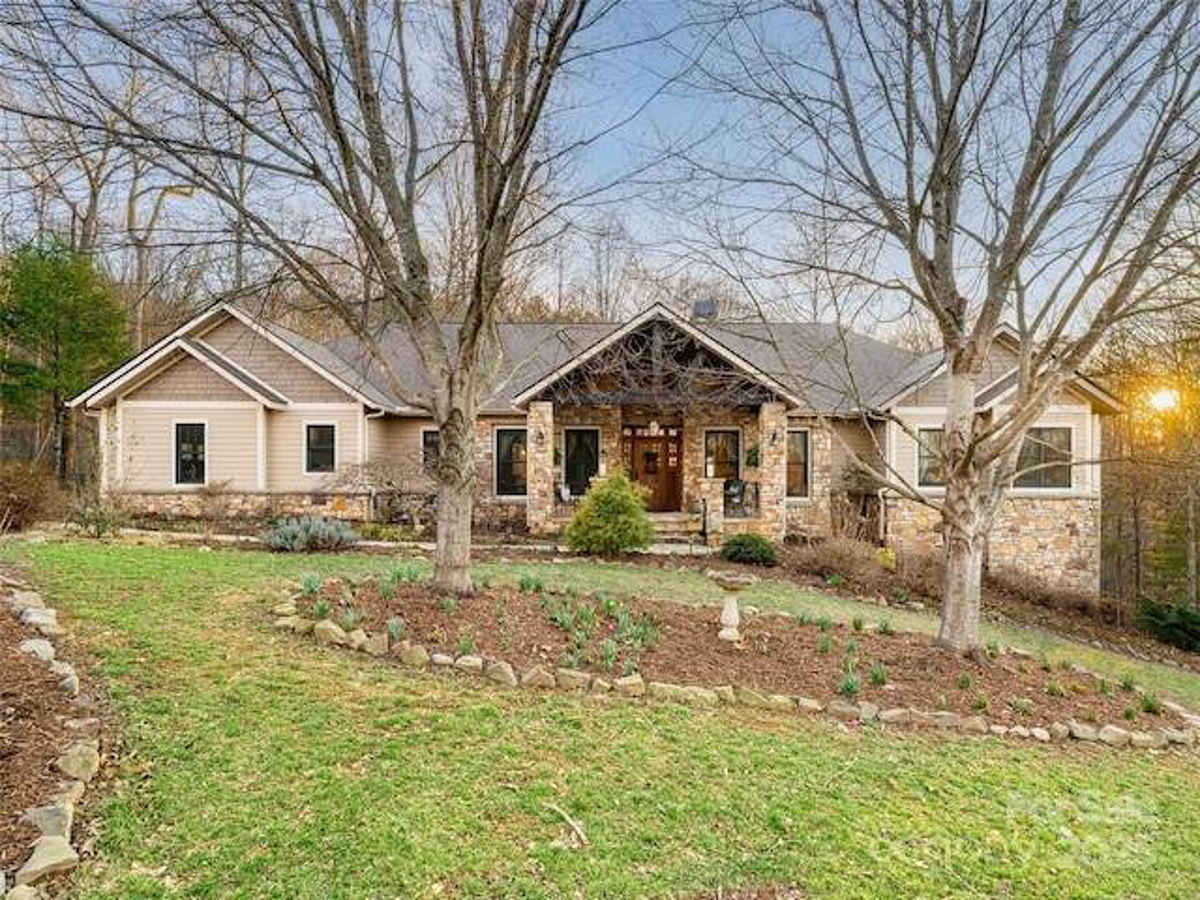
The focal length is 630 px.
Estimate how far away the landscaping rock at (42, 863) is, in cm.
249.2
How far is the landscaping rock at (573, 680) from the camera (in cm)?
467.2
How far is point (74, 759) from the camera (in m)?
3.09
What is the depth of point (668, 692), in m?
4.66
